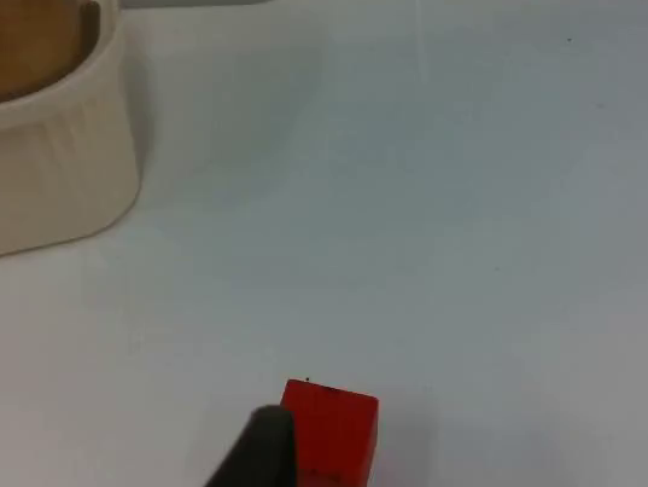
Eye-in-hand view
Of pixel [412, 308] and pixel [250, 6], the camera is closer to pixel [412, 308].
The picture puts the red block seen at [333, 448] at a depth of 34.6 centimetres.
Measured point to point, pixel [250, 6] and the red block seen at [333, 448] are 47.7 centimetres apart.
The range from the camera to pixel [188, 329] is 46.2 centimetres.
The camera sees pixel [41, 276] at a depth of 49.3 centimetres.
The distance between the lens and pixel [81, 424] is 42.2 centimetres.
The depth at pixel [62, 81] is 42.6 centimetres.
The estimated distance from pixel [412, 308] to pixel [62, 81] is 24.8 centimetres.
